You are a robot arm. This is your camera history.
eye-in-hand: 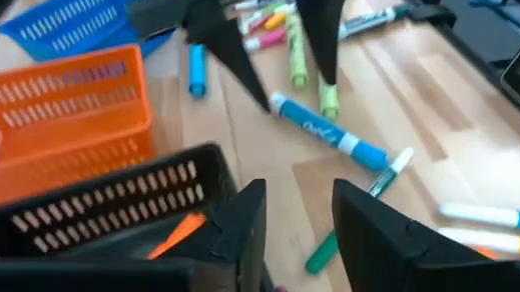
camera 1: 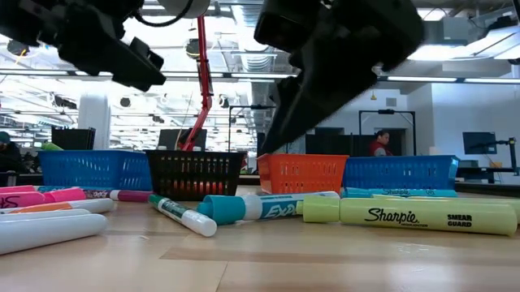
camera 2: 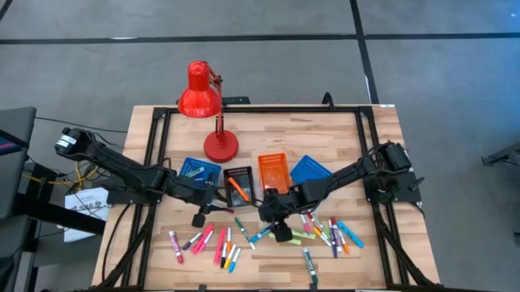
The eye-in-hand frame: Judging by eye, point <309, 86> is thirty-four centimetres from the camera.
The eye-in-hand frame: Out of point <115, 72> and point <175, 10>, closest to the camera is point <175, 10>.
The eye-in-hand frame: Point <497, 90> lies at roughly thirty-two centimetres from the camera.
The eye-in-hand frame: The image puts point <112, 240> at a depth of twenty-four centimetres.
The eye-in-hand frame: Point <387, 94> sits thirty-two centimetres from the camera.
